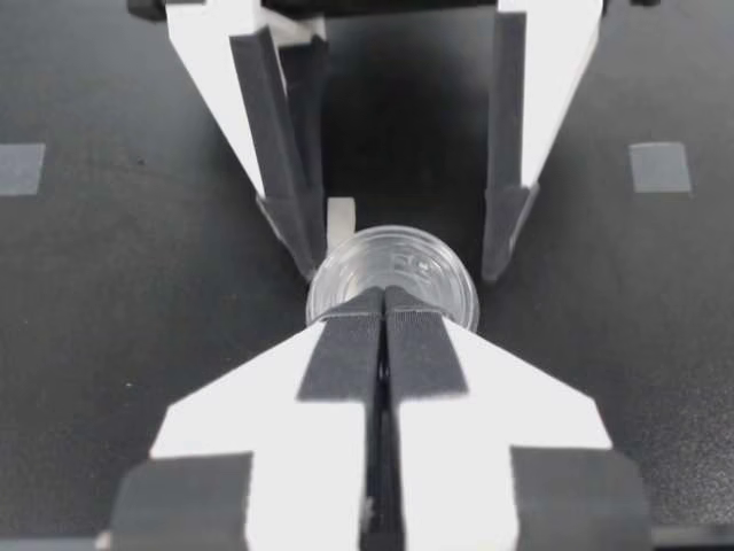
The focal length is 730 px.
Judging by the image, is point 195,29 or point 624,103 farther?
point 624,103

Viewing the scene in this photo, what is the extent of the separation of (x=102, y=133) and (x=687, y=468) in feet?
0.685

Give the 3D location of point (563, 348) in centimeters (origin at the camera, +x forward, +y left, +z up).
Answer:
(21.7, -5.1, -2.3)

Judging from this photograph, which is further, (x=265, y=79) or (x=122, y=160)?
(x=122, y=160)

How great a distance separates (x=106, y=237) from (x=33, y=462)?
70 millimetres

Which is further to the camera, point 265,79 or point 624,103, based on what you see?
point 624,103

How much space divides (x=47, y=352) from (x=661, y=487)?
18.1 centimetres

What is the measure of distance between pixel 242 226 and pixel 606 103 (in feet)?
0.416

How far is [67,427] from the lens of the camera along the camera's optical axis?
209mm

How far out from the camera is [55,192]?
23.5 centimetres

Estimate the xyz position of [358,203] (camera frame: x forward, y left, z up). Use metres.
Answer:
(0.232, 0.010, 0.022)

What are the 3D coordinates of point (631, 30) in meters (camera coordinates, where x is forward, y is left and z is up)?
(0.255, -0.084, 0.084)

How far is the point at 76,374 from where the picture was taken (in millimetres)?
214

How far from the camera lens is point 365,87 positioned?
24.7 centimetres

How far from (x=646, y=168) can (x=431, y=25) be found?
0.088m

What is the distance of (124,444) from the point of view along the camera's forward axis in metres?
0.208

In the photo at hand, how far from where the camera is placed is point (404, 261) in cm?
18.6

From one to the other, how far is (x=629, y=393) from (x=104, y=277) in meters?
0.161

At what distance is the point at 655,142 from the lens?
0.240 m

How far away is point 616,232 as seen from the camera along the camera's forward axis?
22.9 cm

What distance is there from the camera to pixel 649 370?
21.5 centimetres
